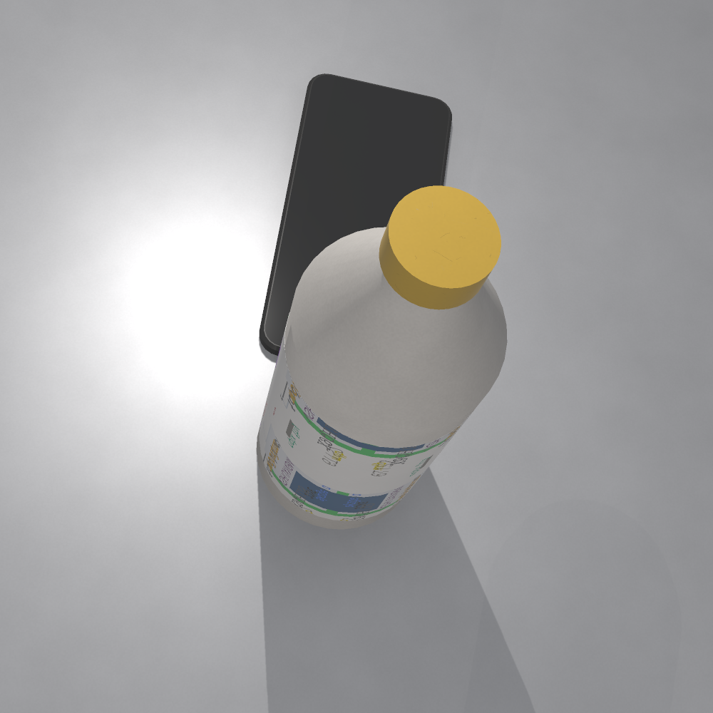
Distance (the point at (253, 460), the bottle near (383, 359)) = 152 millimeters.
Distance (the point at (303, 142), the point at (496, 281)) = 109 millimeters.
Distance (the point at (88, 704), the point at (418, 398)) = 184 millimeters.
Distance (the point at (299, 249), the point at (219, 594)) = 152 millimeters.
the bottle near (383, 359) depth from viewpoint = 301 millimeters.
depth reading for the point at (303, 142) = 491 millimeters.
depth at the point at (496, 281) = 490 millimeters.
